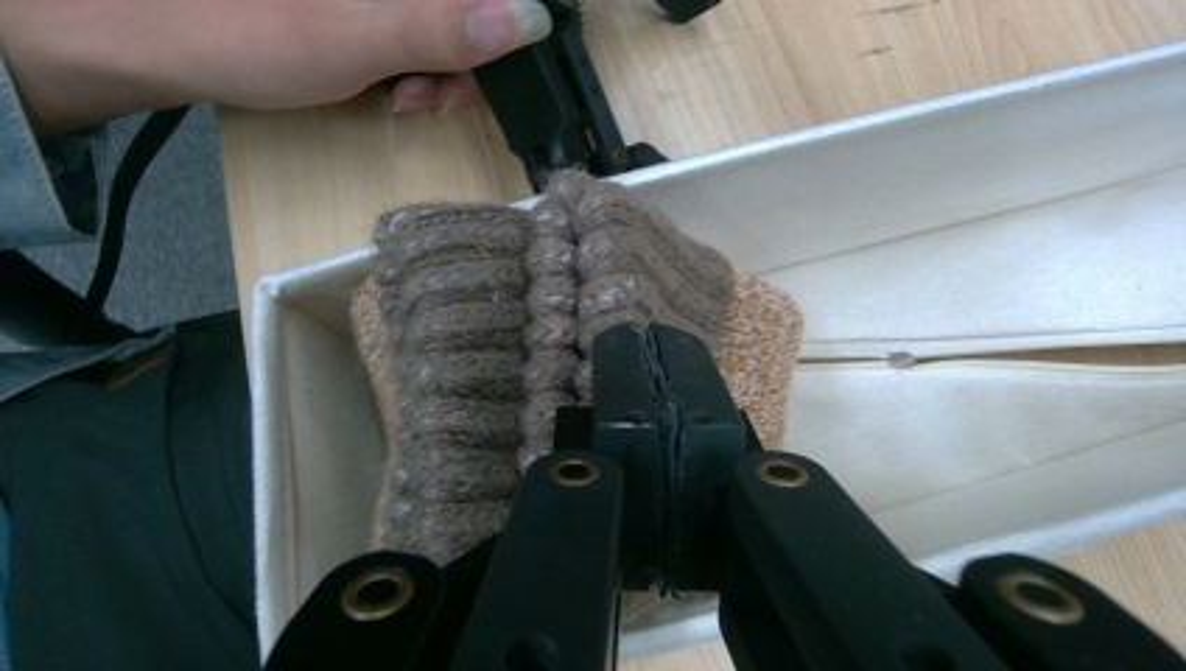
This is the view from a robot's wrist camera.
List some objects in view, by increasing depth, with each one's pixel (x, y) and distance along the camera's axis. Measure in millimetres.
1. gray knitted hat: [474, 325], 134 mm
2. brown knitted fabric: [448, 286], 135 mm
3. white fabric box: [921, 247], 239 mm

